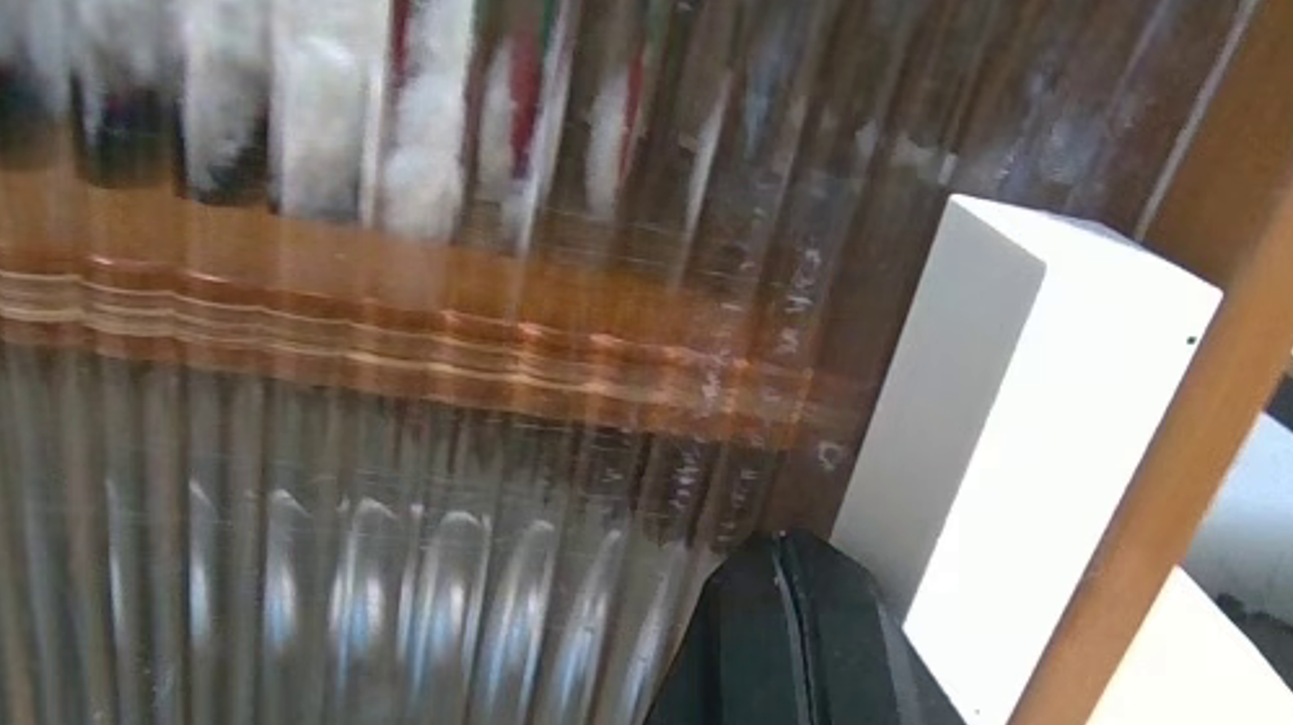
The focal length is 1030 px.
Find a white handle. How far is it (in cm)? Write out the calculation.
Location: (1022, 472)
Edges: (876, 404), (1108, 520)
Apparent size = sqrt((1108 - 876)^2 + (520 - 404)^2) = 259 px
Actual size: about 2.3 cm
Depth = focal length * actual size / apparent size = 1030 * 2.3 / 259 = 9.1 cm
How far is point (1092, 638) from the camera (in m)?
0.10
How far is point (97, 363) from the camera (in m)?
0.09
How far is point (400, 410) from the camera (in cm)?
10.5
